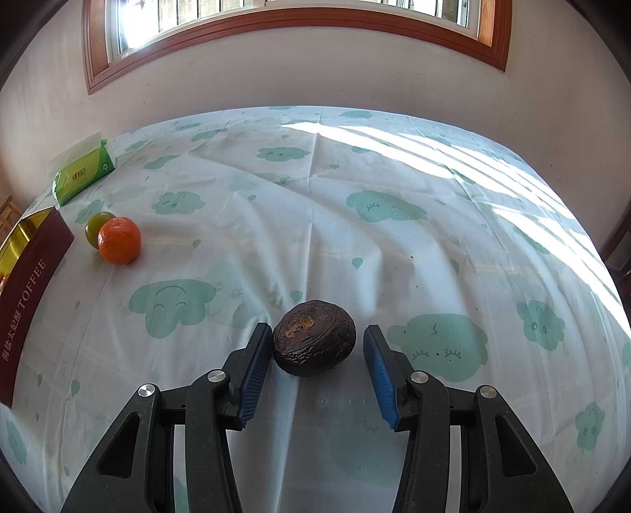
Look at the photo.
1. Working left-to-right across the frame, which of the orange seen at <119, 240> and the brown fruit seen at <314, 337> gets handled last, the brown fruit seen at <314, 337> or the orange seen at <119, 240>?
the brown fruit
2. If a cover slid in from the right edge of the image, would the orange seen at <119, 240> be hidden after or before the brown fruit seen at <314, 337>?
after
